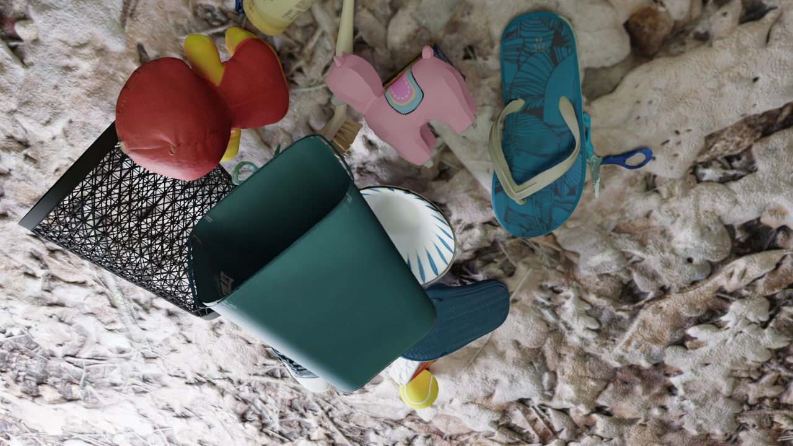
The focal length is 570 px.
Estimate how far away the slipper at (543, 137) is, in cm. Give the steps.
Edges: (535, 11), (542, 236)
Real size across the view ≈ 27.1 cm
Size in pixels = √((542 - 535)² + (236 - 11)²) = 225 px
Distance from the camera = focal length × real size / size in pixels = 570 × 27.1 / 225 = 68.7 cm
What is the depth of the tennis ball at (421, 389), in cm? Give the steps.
Edges: (403, 402), (436, 380)
Real size across the view ≈ 6.6 cm
Size in pixels = √((436 - 403)² + (402 - 380)²) = 40 px
Distance from the camera = focal length × real size / size in pixels = 570 × 6.6 / 40 = 94.0 cm
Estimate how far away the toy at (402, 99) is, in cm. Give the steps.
Edges: (333, 60), (434, 153)
Real size across the view ≈ 15.0 cm
Size in pixels = √((434 - 333)² + (153 - 60)²) = 137 px
Distance from the camera = focal length × real size / size in pixels = 570 × 15.0 / 137 = 62.4 cm
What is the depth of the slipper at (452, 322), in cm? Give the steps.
Edges: (401, 356), (506, 287)
Real size across the view ≈ 17.9 cm
Size in pixels = √((506 - 401)² + (356 - 287)²) = 126 px
Distance from the camera = focal length × real size / size in pixels = 570 × 17.9 / 126 = 81.0 cm
